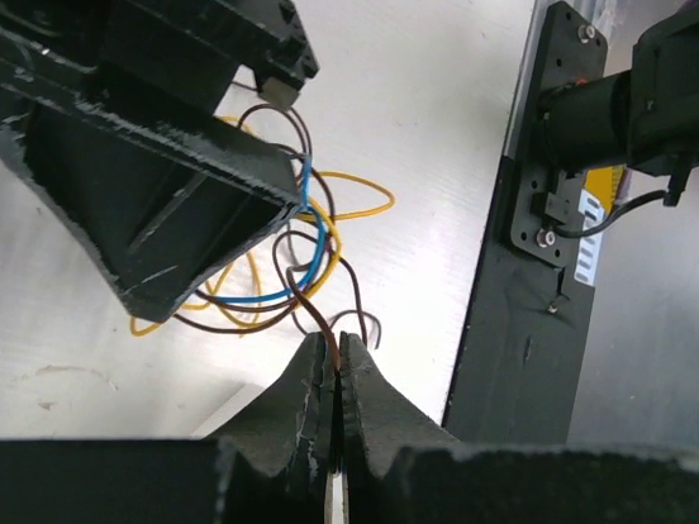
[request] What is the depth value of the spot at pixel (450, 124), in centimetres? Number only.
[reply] 36.9
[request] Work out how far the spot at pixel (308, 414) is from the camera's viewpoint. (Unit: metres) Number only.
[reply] 0.086
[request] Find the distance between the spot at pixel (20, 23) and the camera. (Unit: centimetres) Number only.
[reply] 10.1
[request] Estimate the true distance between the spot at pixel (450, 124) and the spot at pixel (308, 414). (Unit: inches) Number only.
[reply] 12.4
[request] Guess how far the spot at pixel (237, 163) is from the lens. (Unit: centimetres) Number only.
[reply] 13.3
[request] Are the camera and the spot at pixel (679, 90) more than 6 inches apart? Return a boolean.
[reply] True
